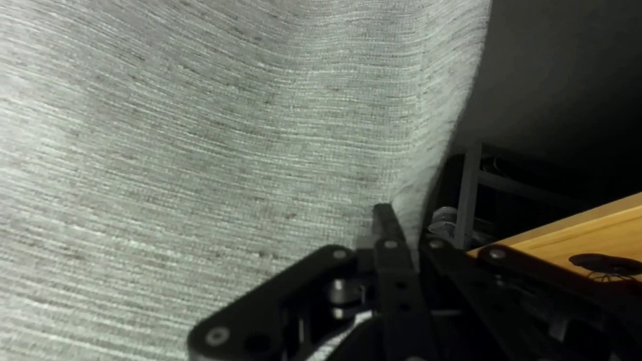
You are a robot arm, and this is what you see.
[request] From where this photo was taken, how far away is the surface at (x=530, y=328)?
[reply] 8.0 cm.
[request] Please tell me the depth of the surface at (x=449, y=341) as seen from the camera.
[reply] 8.6 cm.
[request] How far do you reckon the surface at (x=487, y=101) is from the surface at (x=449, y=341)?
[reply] 220.9 cm.
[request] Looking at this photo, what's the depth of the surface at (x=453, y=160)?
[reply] 265.2 cm.
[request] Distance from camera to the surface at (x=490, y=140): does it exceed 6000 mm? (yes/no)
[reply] No.
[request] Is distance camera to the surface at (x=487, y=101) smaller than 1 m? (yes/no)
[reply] No.
